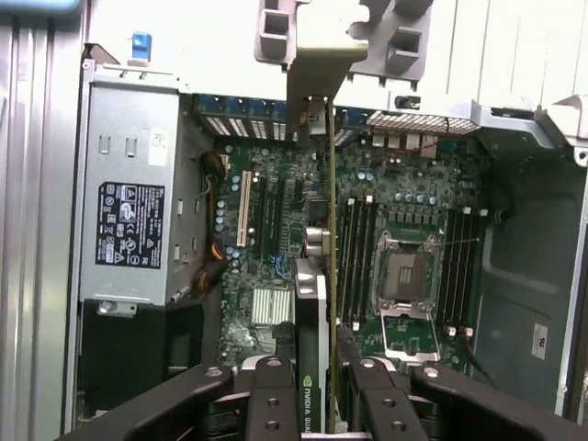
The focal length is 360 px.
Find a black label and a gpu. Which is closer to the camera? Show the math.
Black label: pixel (130, 225), depth ≈ 27.6 cm
Gpu: pixel (311, 349), depth ≈ 12.8 cm
Depths: 12.8 < 27.6
Answer: gpu
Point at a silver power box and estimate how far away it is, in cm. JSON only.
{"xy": [130, 184], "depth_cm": 27.5}
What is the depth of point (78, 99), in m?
0.269
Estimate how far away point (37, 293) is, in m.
0.440
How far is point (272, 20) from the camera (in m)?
0.396
